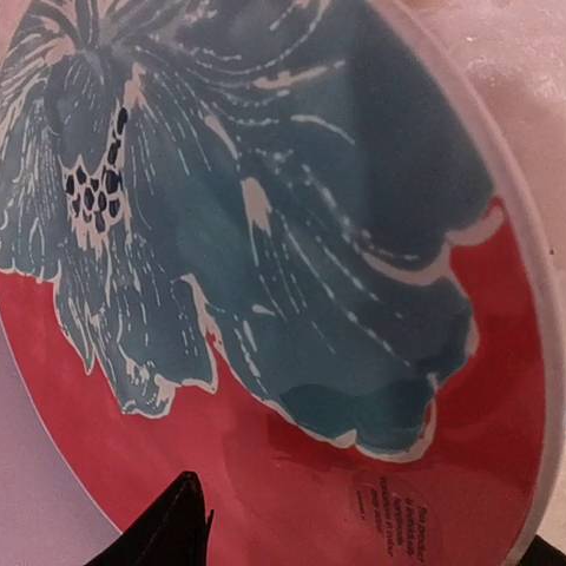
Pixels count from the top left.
- which way to nudge the arm for the plate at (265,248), left or right
Tell me briefly.
- Going by the photo, left.
- If the end effector travels 2 cm straight along where it's pointed, does it stop short of the plate?
- yes
